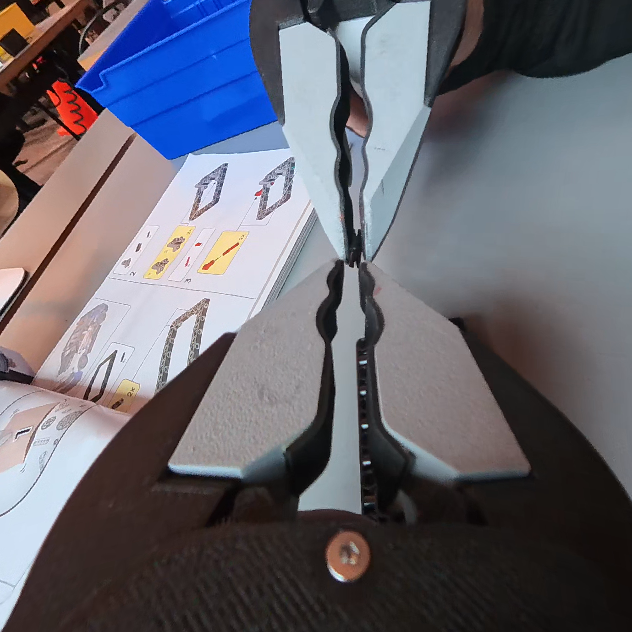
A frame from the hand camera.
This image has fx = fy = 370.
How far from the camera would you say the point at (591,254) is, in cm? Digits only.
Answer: 16.3
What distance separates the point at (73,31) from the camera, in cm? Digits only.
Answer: 181.1
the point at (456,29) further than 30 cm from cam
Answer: no
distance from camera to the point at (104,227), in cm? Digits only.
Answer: 42.7
